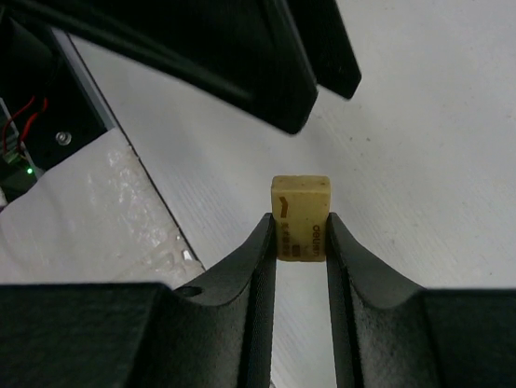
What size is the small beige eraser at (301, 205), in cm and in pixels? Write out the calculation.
Real size ≈ 3.3 cm
Opposite edges: (301, 175), (301, 261)
Size in the image = 261 − 175 = 86 px
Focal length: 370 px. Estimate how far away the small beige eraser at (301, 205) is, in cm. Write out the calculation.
Depth = focal length × real size ÷ size in the image = 370 × 3.3 ÷ 86 = 14.2 cm
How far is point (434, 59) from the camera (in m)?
0.360
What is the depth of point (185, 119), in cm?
35.6
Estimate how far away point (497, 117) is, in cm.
34.2
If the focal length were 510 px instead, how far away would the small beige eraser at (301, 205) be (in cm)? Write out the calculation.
Depth = focal length × real size ÷ size in the image = 510 × 3.3 ÷ 86 = 19.6 cm
